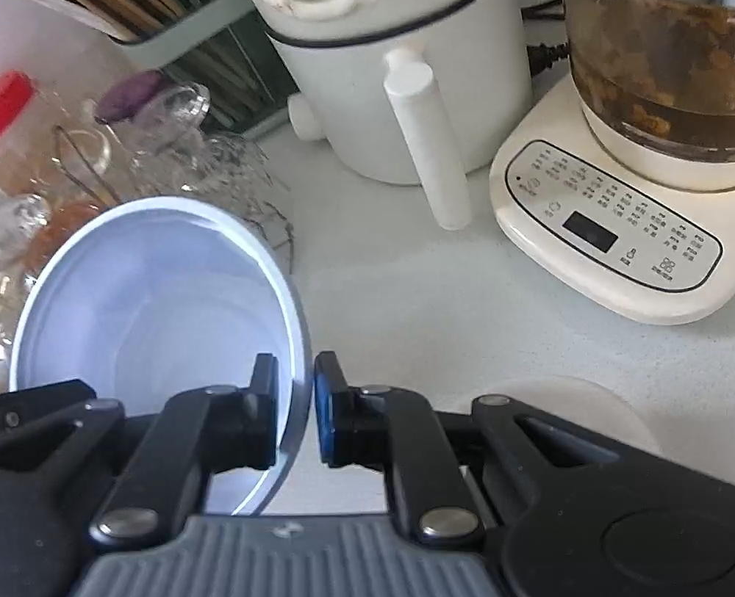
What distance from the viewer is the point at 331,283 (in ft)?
1.18

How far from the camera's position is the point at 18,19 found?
14.47 inches

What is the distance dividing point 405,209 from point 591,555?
0.33 meters

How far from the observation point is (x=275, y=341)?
0.539ft

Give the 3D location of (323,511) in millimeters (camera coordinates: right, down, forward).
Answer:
(-21, 119, 282)

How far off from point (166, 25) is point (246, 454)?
37.3 cm

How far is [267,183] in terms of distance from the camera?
1.102 ft

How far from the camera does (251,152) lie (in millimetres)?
327

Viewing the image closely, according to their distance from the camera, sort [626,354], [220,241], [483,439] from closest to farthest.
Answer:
[483,439], [220,241], [626,354]

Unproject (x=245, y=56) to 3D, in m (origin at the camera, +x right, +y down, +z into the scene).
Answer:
(-0.097, -0.199, 0.401)

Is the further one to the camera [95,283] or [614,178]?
[614,178]

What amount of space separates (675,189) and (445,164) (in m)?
0.14

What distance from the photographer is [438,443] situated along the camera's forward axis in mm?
81

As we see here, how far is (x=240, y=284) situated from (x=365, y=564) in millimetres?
126

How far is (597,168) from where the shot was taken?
296 millimetres

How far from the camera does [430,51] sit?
10.65 inches

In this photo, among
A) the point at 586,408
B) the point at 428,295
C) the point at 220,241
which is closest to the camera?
the point at 220,241

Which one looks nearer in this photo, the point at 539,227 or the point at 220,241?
the point at 220,241

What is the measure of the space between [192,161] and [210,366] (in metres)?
0.18

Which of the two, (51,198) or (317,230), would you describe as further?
(317,230)

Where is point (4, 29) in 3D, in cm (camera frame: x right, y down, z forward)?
(-33.1, -24.4, 36.7)

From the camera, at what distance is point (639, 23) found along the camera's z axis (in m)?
0.21

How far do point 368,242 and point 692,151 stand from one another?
0.717 feet
